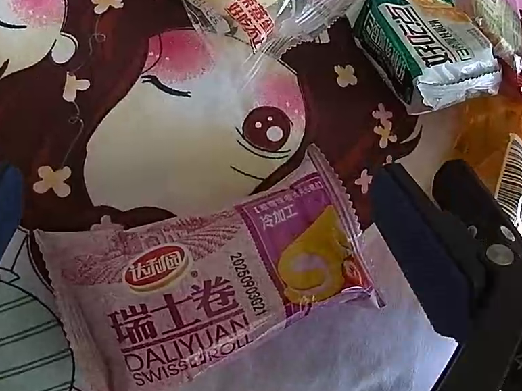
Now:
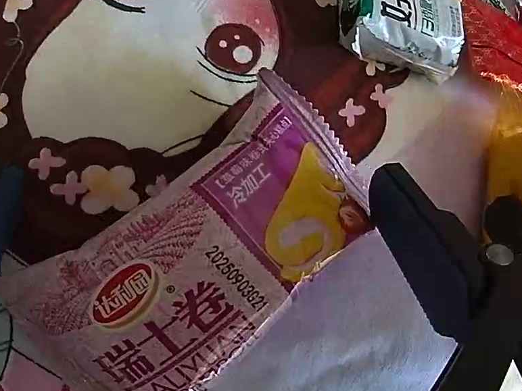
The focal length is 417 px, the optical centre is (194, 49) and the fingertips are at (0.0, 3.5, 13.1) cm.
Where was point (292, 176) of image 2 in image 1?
[313, 221]
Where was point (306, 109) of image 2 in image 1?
[331, 174]
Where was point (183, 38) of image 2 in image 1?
[224, 119]
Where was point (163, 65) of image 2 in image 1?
[207, 144]
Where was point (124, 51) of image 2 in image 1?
[173, 131]
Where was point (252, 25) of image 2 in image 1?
[283, 107]
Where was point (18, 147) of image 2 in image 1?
[80, 213]
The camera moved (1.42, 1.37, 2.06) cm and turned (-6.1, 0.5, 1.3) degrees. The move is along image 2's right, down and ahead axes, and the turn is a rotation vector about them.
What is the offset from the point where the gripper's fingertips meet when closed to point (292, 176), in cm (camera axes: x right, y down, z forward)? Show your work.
Same point in image 1: (313, 221)
Lens distortion: too large to triangulate
Depth by eye: about 9.7 cm
Right of the camera: about 2.4 cm
Down from the camera: about 3.1 cm
From the fingertips = (right, down, depth) - fingertips = (2.4, 3.1, 9.7) - (0.0, 3.5, 13.1) = (2.4, -0.4, -3.4) cm
Between the fingers? maybe
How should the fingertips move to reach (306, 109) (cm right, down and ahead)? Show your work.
Same point in image 1: (331, 174)
Lens distortion: too large to triangulate
Depth by eye: about 11.2 cm
Right of the camera = (x - centre x) * depth / focal length = (306 - 194) * 11.2 / 417 = 3.0 cm
Down from the camera = (y - centre y) * depth / focal length = (109 - 49) * 11.2 / 417 = 1.6 cm
From the fingertips = (right, down, depth) - fingertips = (3.0, 1.6, 11.2) - (0.0, 3.5, 13.1) = (3.0, -1.9, -1.9) cm
Between the fingers? no
